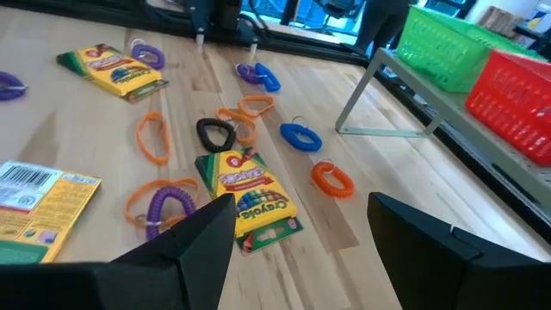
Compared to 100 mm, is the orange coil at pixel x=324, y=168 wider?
No
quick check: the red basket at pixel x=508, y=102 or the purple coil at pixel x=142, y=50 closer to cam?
The red basket
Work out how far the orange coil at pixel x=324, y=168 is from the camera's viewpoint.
35.8 cm
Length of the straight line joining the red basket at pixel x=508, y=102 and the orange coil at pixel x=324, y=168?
19.8 cm
